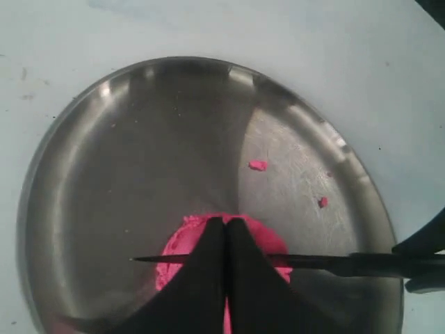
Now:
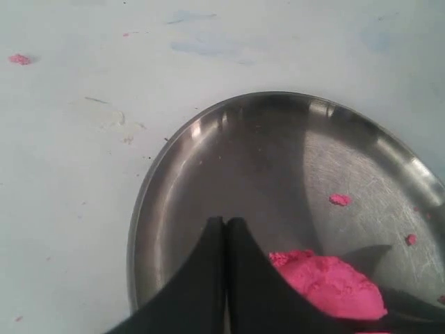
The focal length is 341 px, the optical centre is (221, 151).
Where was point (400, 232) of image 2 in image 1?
[313, 195]
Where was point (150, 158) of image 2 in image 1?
[54, 117]
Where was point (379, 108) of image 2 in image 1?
[301, 81]
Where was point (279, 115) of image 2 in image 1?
[201, 81]
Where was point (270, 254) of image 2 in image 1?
[185, 217]
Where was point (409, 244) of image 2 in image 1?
[321, 206]
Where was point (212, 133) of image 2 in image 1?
[125, 95]
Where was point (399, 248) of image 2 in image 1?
[312, 210]
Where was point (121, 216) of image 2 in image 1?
[15, 177]
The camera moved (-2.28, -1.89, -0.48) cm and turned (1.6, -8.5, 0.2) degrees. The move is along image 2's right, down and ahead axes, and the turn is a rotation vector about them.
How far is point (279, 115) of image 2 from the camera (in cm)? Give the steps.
Match in image 1: (201, 81)
Lens distortion: small
With the camera's turn undone = (201, 81) rotated by (-1.6, 8.5, -0.2) degrees = (251, 91)
Parallax in x = 251 - 279 = -28 px
Pixels from centre = 251 - 221 = 30 px
Depth = (focal length × move right - pixels from centre × move ahead) / parallax = (341 × (-2.28) - 30 × (-0.48)) / (-28) = (-777.48 - (-14.4)) / (-28) = -763.08 / (-28) = 27.3 cm
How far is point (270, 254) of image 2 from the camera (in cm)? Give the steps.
Match in image 1: (185, 217)
Lens distortion: small
With the camera's turn undone = (185, 217) rotated by (-1.6, 8.5, -0.2) degrees = (236, 227)
Parallax in x = 236 - 270 = -34 px
Pixels from centre = 236 - 221 = 15 px
Depth = (focal length × move right - pixels from centre × move ahead) / parallax = (341 × (-2.28) - 15 × (-0.48)) / (-34) = (-777.48 - (-7.2)) / (-34) = -770.28 / (-34) = 22.7 cm
